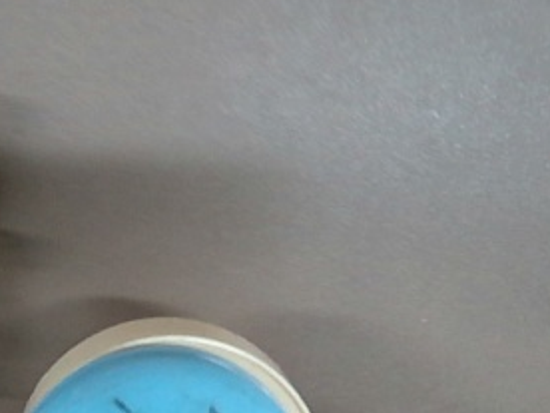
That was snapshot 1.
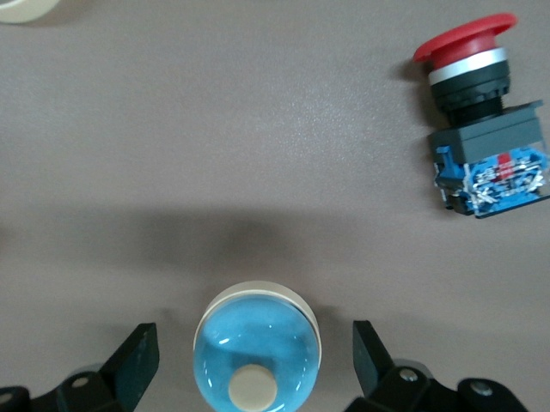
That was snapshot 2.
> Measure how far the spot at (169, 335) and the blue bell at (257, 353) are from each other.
Roughly 64 millimeters.
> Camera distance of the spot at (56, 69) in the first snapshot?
Roughly 189 millimeters.
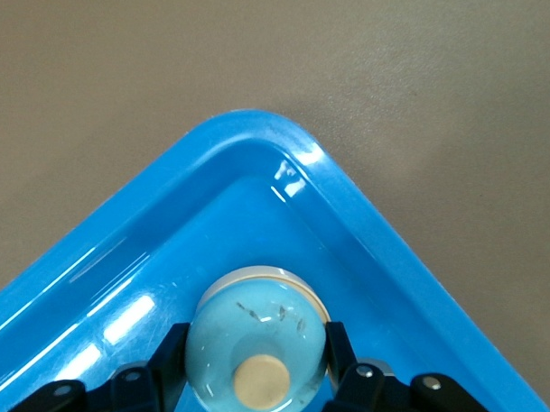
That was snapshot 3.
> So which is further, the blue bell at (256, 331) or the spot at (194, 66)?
The spot at (194, 66).
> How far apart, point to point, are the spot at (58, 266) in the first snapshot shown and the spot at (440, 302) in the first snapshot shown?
Roughly 99 millimeters.
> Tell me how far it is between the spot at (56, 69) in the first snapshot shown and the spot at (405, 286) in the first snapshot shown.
Roughly 105 millimeters.
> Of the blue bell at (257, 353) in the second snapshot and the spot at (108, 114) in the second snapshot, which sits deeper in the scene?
The spot at (108, 114) in the second snapshot.
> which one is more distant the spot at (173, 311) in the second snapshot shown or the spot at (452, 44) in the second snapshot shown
The spot at (173, 311) in the second snapshot shown.
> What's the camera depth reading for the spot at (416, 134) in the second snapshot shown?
Roughly 162 millimeters.
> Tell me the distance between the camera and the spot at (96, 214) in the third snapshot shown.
Roughly 141 millimeters.
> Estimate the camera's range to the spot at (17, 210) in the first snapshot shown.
Roughly 191 millimeters.
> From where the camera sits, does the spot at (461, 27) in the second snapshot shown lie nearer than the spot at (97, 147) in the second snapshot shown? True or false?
True.
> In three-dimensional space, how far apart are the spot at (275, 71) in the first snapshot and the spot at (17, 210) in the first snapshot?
Roughly 75 millimeters.
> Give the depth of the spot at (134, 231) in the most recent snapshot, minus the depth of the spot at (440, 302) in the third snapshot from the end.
-57 millimeters.
